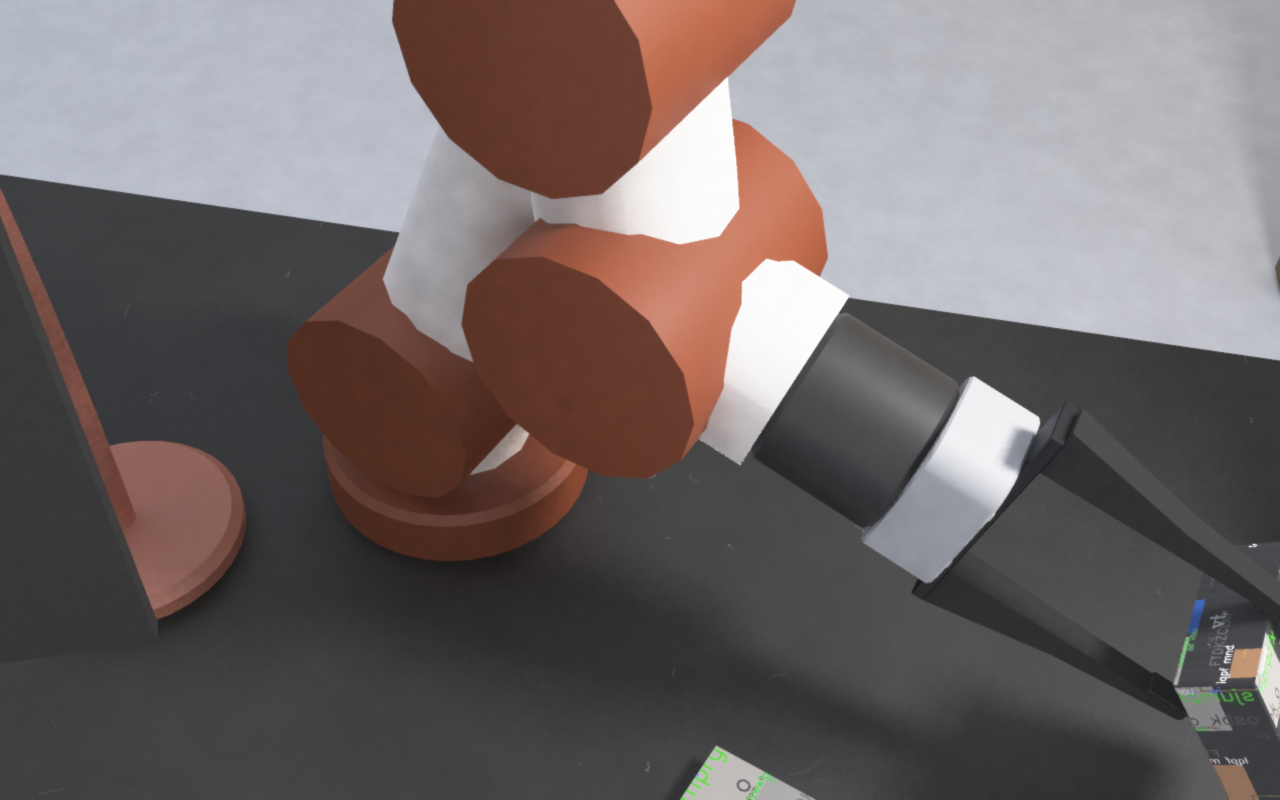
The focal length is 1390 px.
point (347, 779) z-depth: 62.4 centimetres
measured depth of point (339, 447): 70.0 centimetres
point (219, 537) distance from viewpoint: 69.9 centimetres
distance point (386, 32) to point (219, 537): 174.8 centimetres
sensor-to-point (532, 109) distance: 48.2 centimetres
